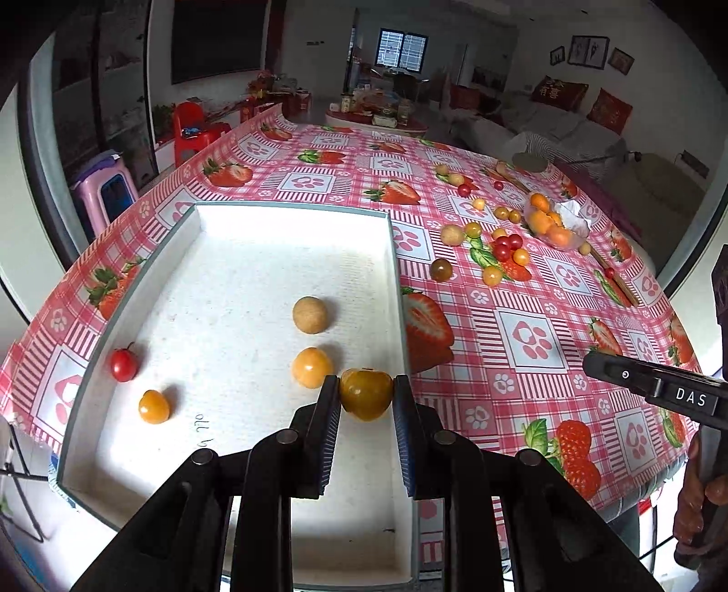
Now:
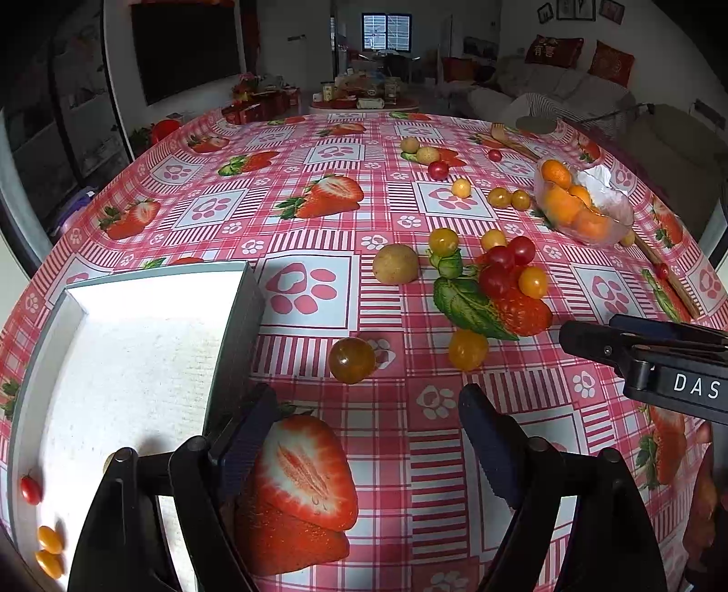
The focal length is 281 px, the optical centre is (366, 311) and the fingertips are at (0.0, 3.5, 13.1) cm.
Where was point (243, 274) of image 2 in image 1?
[387, 219]
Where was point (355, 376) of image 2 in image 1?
[443, 277]
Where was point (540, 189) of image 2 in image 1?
[528, 211]
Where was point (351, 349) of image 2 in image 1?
[444, 263]
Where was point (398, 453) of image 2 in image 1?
[467, 314]
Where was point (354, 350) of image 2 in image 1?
[445, 263]
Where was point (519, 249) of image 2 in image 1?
[513, 240]
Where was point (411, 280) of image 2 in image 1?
[458, 245]
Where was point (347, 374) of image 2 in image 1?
[440, 276]
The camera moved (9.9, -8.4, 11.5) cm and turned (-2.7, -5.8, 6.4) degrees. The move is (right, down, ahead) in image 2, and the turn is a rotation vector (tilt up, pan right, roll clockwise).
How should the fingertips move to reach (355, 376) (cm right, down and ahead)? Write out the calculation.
Match in image 1: (443, 277)
Lens distortion: small
Corrected for the turn = (443, 277) rotated by (2.7, 5.8, -6.4) degrees = (470, 252)
Disparity in y = 252 - 376 = -124 px
Pixels from centre = 252 - 311 = -59 px
Depth = (focal length * move down - pixels from centre * move ahead) / disparity = (281 * (-8.4) - (-59) * 11.5) / (-124) = (-2360.4 - (-678.5)) / (-124) = -1681.9 / (-124) = 13.6 cm
Right of the camera = (x - centre x) * depth / focal length = (355 - 366) * 13.6 / 281 = -0.5 cm
Down from the camera = (y - centre y) * depth / focal length = (376 - 311) * 13.6 / 281 = 3.1 cm
From the fingertips = (right, down, depth) - fingertips = (-0.5, 3.1, 13.6) - (0.0, 3.5, 13.1) = (-0.5, -0.4, 0.5) cm
Between the fingers? maybe
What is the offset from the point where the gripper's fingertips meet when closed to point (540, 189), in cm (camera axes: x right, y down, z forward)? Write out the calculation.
Match in image 1: (528, 211)
Lens distortion: too large to triangulate
Depth ~ 21.6 cm
Right of the camera ~ 16.9 cm
Down from the camera ~ -11.9 cm
From the fingertips = (right, down, depth) - fingertips = (16.9, -11.9, 21.6) - (0.0, 3.5, 13.1) = (16.9, -15.4, 8.5) cm
Between the fingers? no
